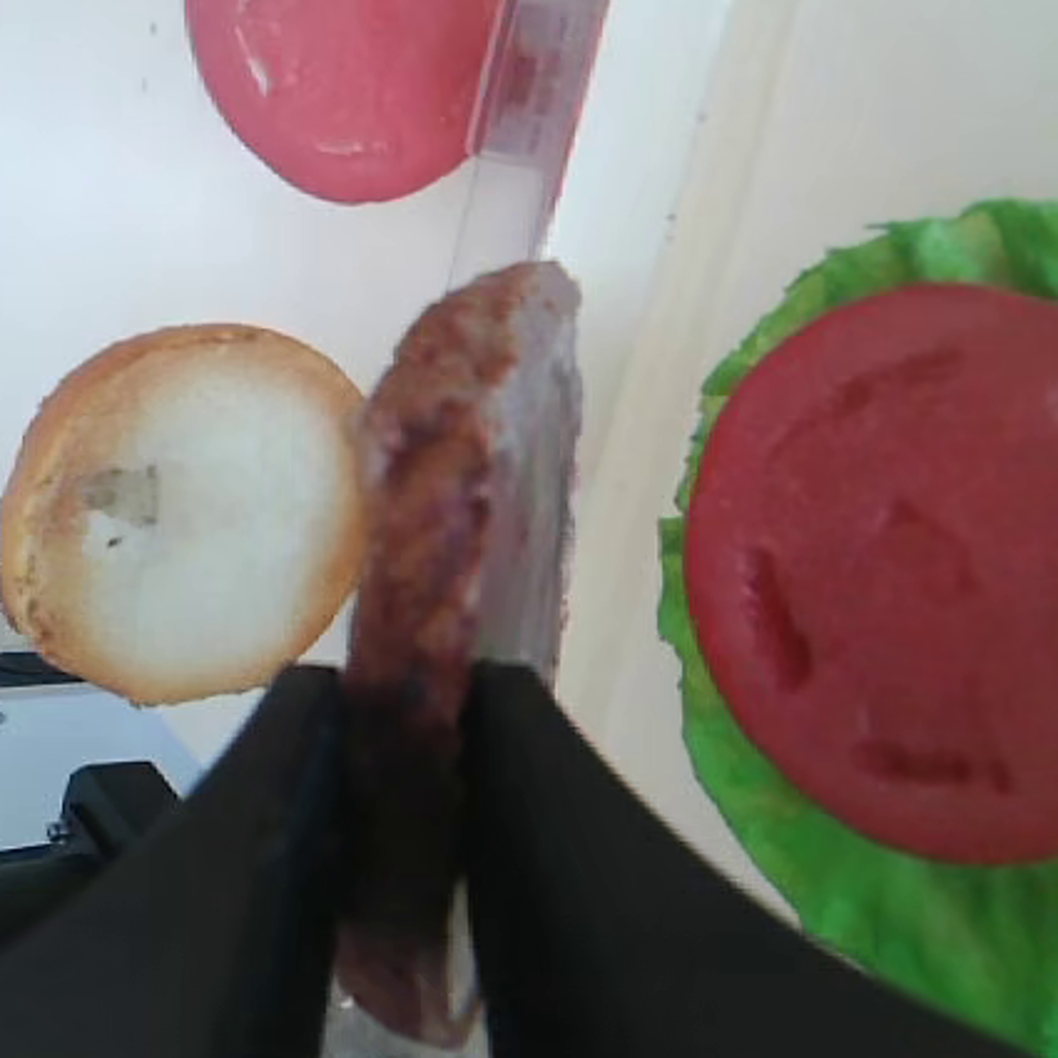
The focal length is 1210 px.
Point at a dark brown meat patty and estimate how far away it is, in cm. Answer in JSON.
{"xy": [451, 536], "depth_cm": 10.7}
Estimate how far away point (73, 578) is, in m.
0.27
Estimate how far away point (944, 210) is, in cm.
20.4
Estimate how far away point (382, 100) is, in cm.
26.4
